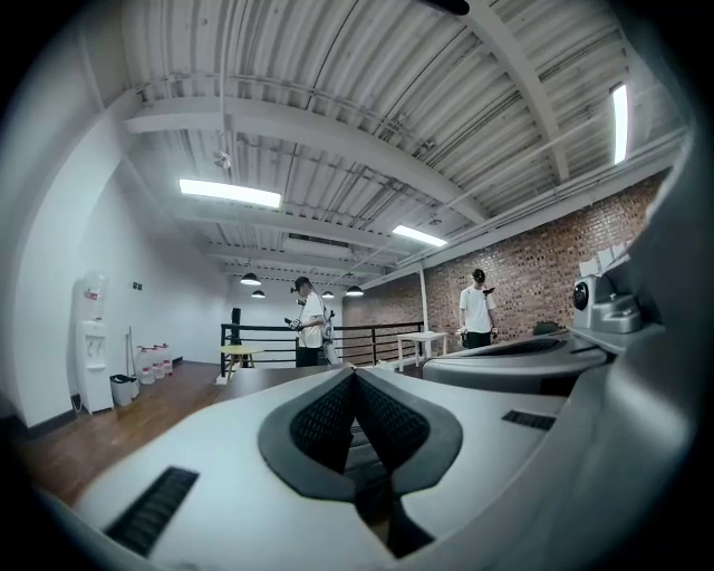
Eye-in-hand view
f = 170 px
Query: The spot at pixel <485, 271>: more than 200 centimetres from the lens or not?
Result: yes
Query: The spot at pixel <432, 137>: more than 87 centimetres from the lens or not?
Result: yes
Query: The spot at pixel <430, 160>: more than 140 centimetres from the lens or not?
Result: yes
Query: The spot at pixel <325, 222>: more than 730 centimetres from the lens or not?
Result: no
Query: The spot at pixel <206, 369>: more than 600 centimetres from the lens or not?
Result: no
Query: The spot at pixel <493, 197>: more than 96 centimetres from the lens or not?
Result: yes
